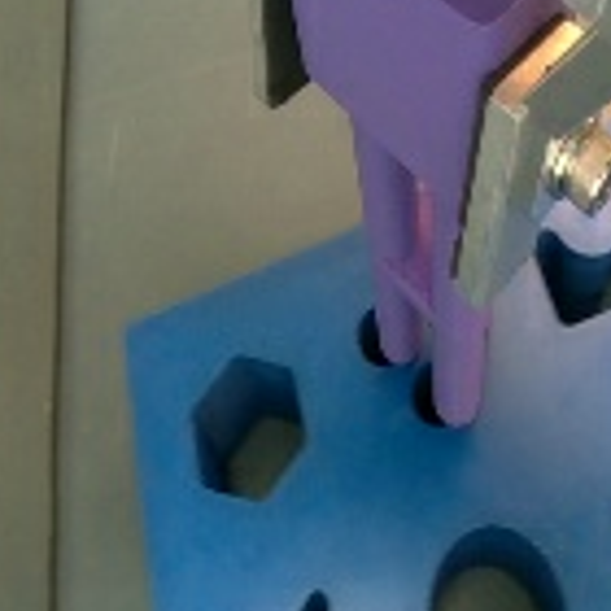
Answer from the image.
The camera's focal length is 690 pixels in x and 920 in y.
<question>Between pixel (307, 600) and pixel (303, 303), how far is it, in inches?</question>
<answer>3.2</answer>
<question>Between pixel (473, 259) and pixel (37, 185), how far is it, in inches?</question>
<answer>10.8</answer>
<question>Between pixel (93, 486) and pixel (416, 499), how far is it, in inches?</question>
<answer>6.0</answer>
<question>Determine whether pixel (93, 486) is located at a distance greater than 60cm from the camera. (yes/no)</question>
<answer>No.</answer>
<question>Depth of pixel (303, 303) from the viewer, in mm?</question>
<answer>262</answer>
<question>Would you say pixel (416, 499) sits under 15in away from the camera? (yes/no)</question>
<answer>Yes.</answer>
